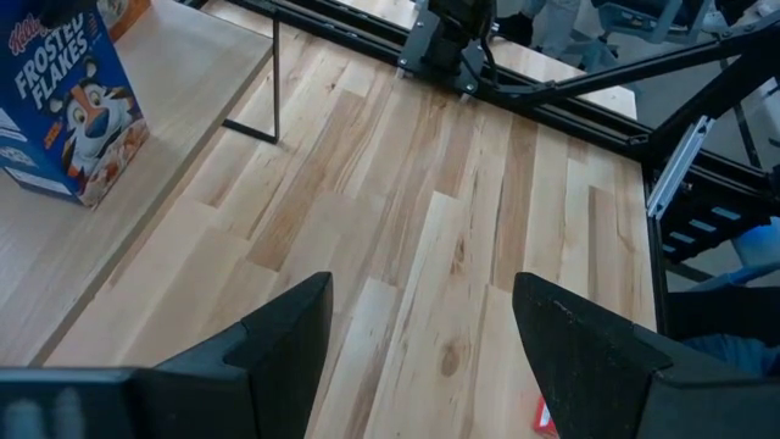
Need to know: does aligning with the box at pixel <74, 132> require a leftward move of the jaws? Return a boolean.
True
What's the approach-axis offset to the box at pixel <74, 132> from the fingertips?
12.7 cm
